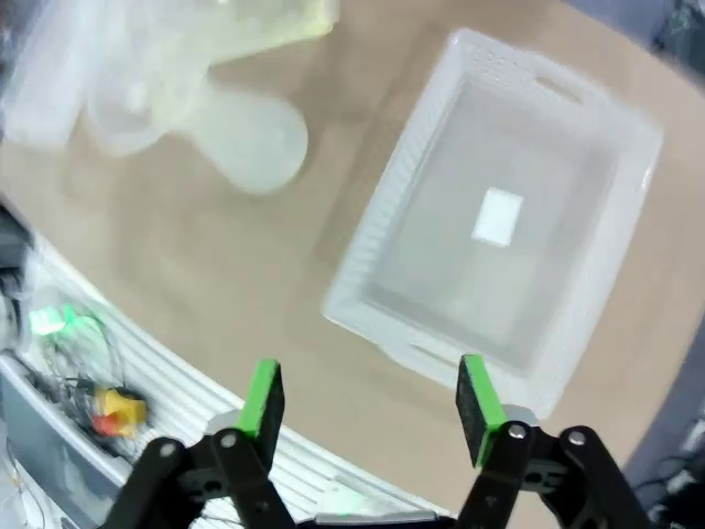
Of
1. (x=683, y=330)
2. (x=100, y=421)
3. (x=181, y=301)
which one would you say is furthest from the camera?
(x=100, y=421)

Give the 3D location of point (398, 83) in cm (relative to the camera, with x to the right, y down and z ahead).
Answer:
(4.6, -19.8, 39.2)

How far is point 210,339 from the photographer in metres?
0.454

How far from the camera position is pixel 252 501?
7.6cm

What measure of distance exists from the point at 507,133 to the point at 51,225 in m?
0.689

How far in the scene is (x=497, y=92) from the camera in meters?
0.368

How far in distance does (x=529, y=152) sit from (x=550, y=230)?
81 mm

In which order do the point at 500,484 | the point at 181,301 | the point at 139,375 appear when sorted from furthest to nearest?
1. the point at 139,375
2. the point at 181,301
3. the point at 500,484

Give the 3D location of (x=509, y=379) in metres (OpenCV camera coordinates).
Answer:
(0.154, 0.110, 0.368)

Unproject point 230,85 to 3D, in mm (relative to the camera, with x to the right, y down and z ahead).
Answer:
(-152, -225, 436)

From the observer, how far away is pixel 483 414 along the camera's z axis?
0.106 meters

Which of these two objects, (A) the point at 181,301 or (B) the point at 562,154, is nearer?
(B) the point at 562,154

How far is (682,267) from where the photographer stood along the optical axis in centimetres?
32.2

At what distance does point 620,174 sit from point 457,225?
0.186m

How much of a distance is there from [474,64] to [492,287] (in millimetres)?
234

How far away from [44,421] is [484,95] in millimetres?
1077

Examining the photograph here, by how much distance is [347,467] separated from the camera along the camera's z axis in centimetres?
55.2

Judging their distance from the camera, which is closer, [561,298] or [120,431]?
[561,298]

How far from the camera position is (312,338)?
0.421m

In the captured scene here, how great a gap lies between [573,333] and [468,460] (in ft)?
0.562

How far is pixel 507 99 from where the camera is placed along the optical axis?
367mm

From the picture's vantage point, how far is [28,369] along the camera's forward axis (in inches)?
27.87

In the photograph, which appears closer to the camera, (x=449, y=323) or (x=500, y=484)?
(x=500, y=484)
